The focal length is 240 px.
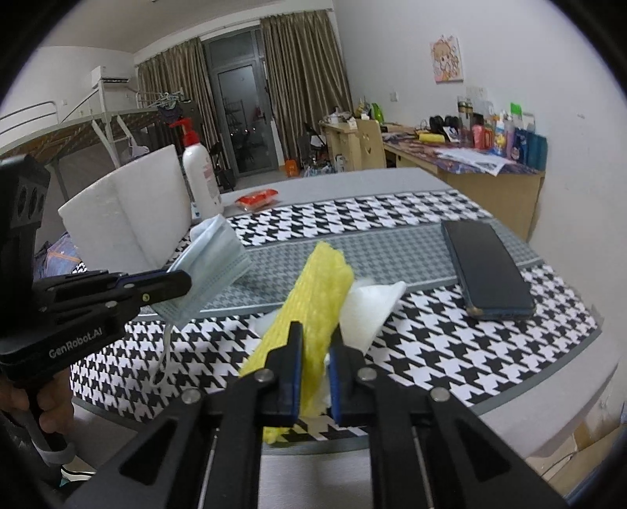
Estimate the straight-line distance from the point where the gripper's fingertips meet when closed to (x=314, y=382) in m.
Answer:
0.035

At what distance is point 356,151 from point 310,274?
169.3 cm

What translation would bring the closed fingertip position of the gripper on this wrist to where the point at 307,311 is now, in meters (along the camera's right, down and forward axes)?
(-0.004, -0.016, -0.018)

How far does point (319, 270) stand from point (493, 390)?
14.3cm

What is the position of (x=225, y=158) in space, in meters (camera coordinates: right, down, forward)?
(-1.406, -1.740, 3.381)

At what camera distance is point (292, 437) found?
116mm

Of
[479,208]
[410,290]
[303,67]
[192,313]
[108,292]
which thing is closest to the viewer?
[108,292]

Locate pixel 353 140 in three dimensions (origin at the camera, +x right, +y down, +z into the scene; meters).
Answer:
(0.282, -0.903, 1.528)

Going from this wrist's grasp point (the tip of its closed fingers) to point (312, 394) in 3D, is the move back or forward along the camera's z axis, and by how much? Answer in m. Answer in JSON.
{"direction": "back", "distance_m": 0.030}

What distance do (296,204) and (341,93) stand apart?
3.468 metres

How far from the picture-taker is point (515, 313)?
144 millimetres

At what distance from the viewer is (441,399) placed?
0.062 meters

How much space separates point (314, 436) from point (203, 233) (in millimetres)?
153

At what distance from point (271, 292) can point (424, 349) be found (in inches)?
5.70

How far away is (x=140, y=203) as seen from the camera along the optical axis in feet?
0.811

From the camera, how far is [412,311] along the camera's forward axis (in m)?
0.183

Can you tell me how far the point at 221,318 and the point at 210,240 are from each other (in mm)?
81

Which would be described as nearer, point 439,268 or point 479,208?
point 439,268

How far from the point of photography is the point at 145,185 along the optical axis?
25.6 cm

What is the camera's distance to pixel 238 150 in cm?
339.9

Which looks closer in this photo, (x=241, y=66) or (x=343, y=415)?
(x=343, y=415)

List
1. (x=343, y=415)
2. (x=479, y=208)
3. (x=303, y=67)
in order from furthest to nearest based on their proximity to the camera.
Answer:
(x=303, y=67)
(x=479, y=208)
(x=343, y=415)

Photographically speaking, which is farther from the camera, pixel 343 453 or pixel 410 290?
pixel 410 290

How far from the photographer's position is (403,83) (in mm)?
1394

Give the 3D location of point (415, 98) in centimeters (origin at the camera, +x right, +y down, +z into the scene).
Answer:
(74.5, -123.8, 133.0)

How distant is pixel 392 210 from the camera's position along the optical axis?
334mm

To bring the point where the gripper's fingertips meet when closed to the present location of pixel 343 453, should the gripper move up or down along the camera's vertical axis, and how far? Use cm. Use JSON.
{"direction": "down", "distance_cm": 6.9}
